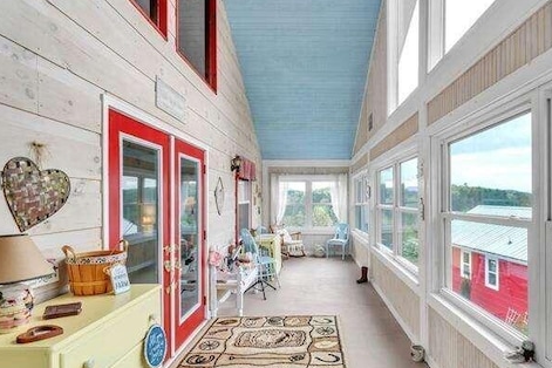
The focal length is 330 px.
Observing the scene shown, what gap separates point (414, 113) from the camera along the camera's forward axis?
2848 millimetres

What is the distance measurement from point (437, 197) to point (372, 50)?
11.0ft

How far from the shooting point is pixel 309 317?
358 cm

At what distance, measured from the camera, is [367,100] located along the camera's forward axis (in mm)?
5463

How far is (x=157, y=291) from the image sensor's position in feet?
5.43

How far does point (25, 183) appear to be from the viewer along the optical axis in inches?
56.2

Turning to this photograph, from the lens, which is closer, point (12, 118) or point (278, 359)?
point (12, 118)

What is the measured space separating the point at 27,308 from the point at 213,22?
3713mm

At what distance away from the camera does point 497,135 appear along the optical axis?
1.74 metres

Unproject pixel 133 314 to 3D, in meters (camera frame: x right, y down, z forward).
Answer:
(-0.59, 0.55, 1.44)

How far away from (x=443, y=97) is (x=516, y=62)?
795 mm

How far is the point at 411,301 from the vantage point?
290cm

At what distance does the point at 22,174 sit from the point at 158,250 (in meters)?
1.29

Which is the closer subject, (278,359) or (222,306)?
(278,359)

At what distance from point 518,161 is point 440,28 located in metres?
1.40

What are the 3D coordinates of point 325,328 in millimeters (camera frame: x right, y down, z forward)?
(504, 1449, 3237)

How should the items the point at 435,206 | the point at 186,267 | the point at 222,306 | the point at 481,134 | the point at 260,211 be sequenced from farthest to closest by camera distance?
the point at 260,211, the point at 222,306, the point at 186,267, the point at 435,206, the point at 481,134

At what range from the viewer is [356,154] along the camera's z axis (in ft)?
21.6

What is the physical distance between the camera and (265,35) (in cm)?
482

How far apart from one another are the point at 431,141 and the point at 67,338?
95.2 inches

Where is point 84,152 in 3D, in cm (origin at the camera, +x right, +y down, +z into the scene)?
(-95, -16, 180)

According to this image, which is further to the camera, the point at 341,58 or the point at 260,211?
the point at 260,211

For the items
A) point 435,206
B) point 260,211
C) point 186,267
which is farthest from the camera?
point 260,211
